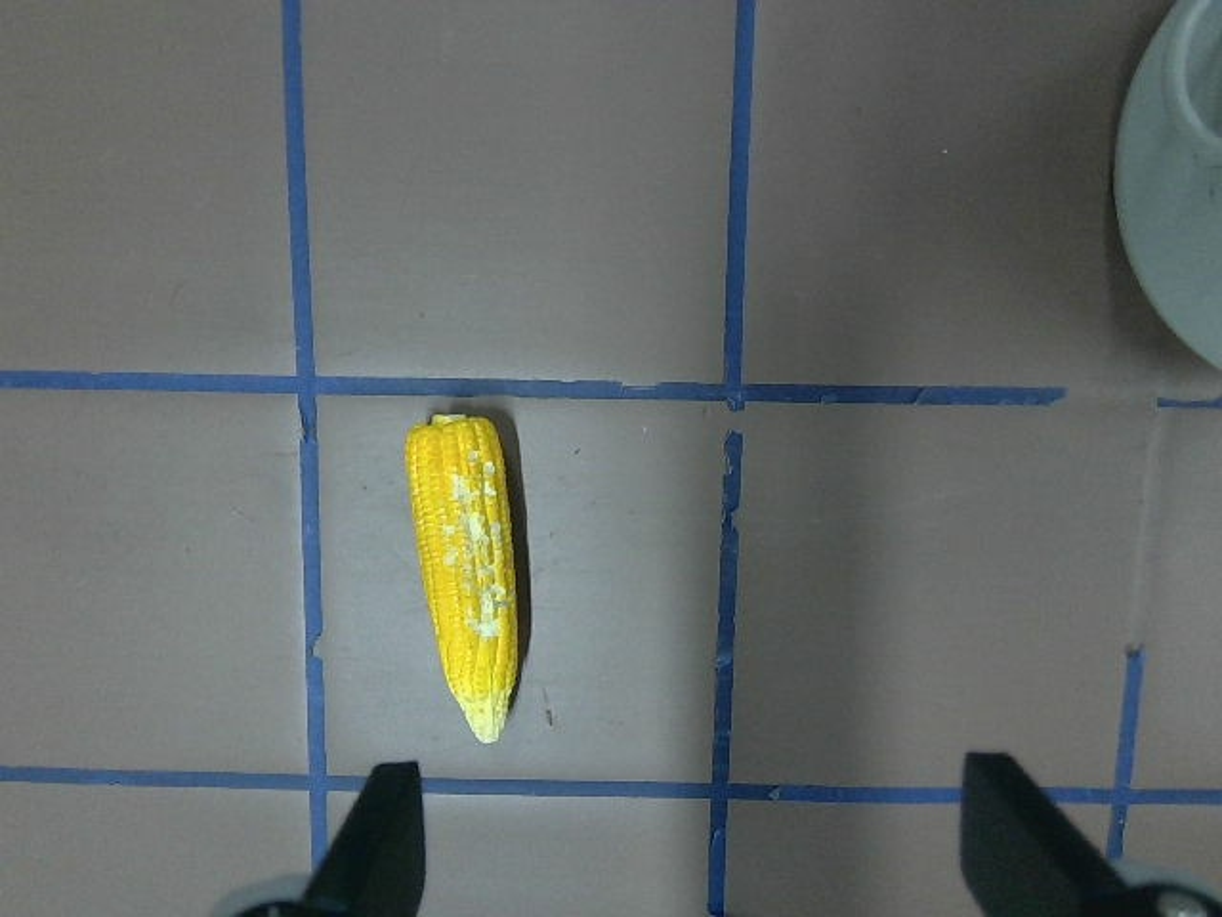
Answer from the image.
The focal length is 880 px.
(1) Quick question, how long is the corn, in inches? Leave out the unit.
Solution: 7.5
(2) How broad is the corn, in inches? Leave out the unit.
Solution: 1.9
